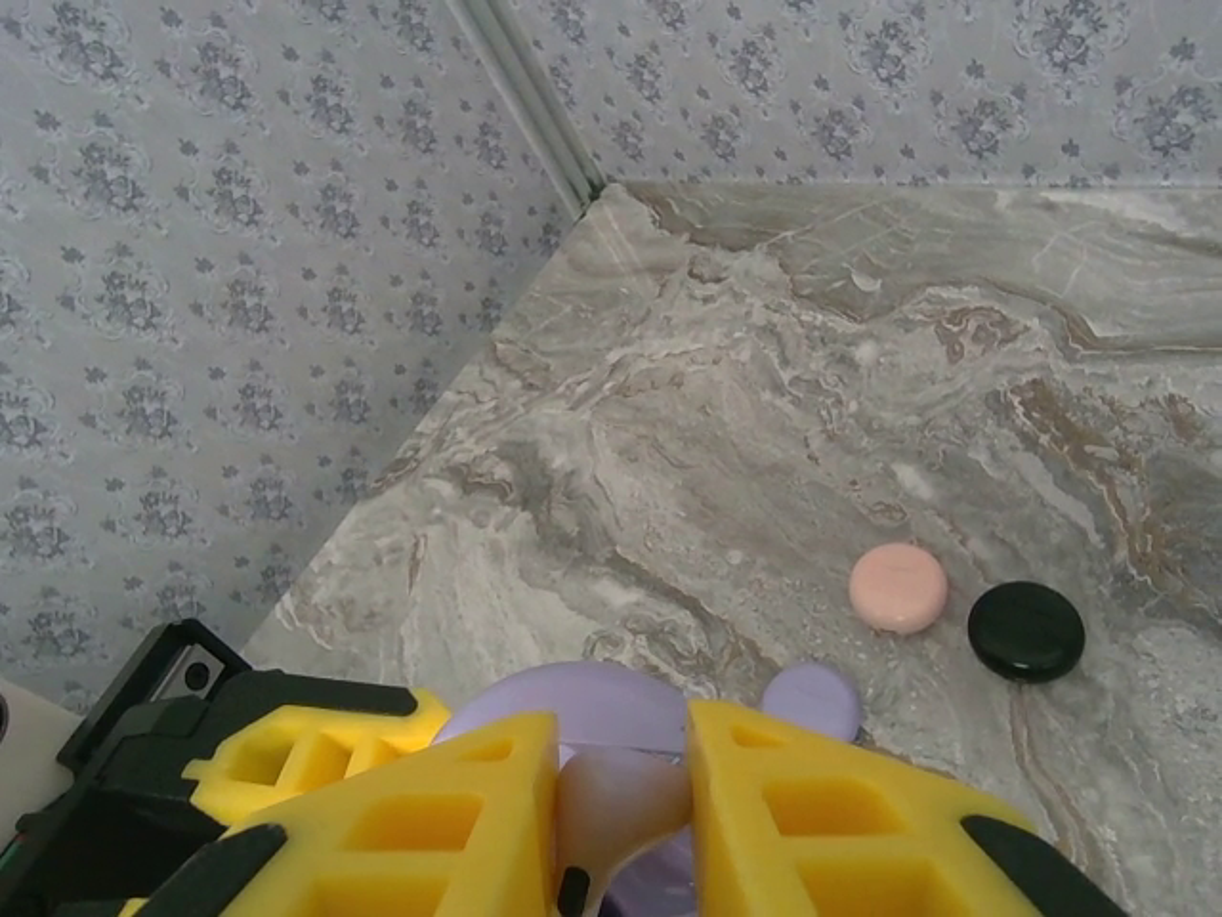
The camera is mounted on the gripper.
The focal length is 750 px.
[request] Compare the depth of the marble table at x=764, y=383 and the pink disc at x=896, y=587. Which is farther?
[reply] the marble table
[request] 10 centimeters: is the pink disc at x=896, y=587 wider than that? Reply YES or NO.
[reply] NO
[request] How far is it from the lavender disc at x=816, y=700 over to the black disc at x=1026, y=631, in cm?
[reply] about 10.3 centimeters
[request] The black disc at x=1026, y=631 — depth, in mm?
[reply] about 346 millimeters
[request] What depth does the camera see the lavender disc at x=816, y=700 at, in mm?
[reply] about 371 millimeters
